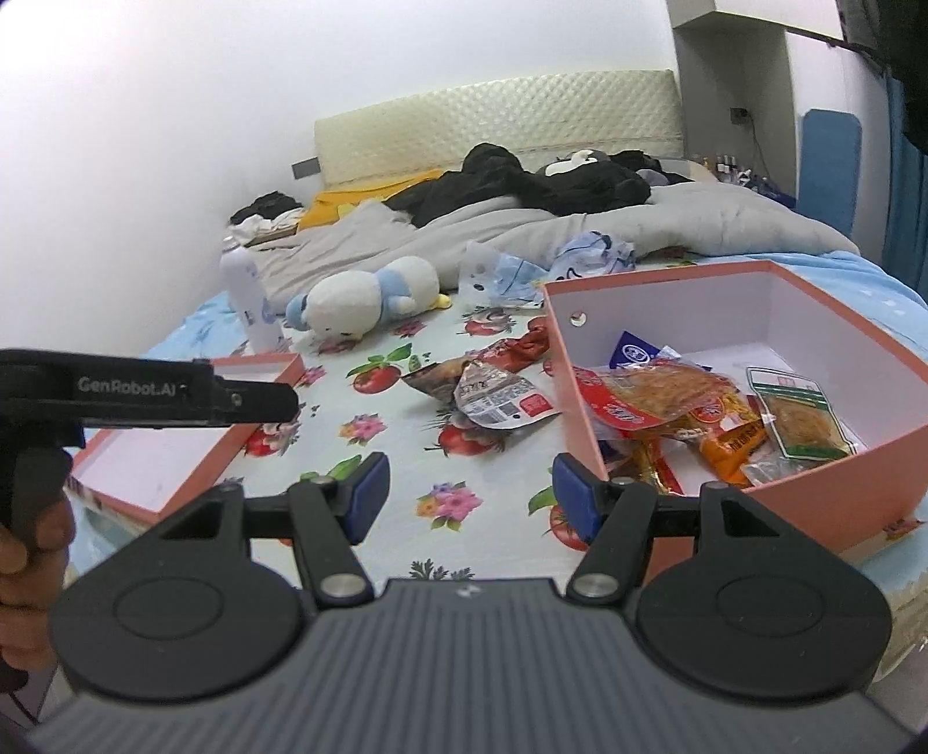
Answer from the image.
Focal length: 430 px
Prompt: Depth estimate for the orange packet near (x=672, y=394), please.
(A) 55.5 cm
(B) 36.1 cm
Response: B

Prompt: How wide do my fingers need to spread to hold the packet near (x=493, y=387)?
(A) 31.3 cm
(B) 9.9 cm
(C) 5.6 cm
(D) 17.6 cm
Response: B

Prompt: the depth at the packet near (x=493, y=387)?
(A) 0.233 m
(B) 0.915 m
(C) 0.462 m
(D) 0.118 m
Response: C

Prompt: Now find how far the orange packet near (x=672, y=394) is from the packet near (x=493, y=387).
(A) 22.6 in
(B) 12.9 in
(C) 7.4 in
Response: C

